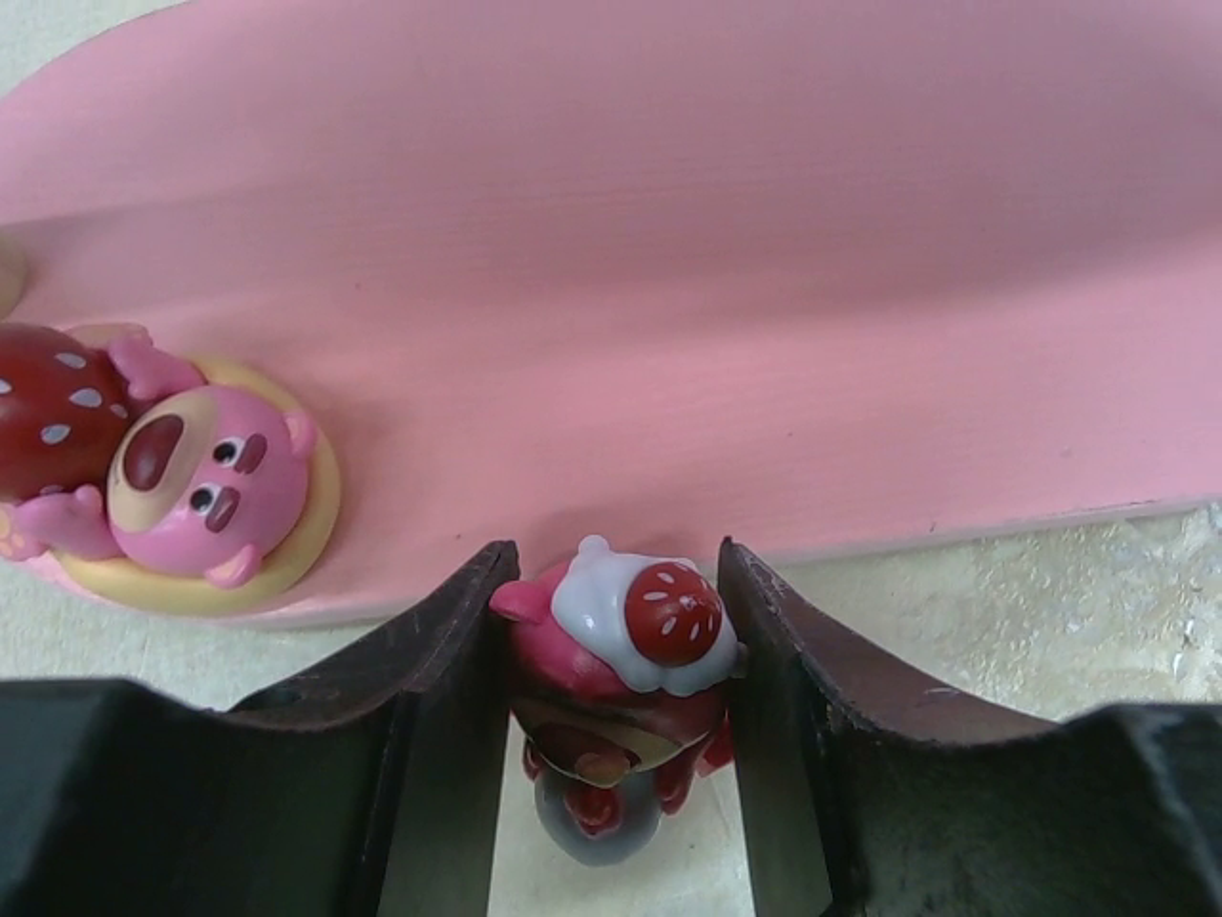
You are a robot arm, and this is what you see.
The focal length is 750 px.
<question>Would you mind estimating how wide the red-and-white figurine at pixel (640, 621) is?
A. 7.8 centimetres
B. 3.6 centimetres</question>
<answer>B. 3.6 centimetres</answer>
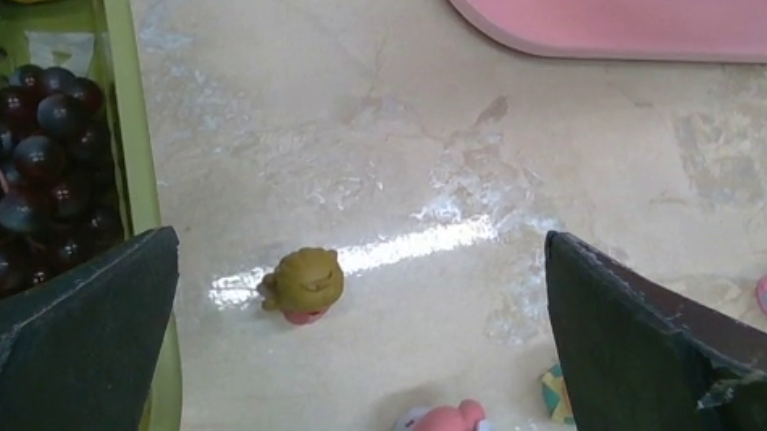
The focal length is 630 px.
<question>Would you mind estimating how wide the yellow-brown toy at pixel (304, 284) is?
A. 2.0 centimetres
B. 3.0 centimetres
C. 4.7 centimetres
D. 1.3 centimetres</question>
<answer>C. 4.7 centimetres</answer>
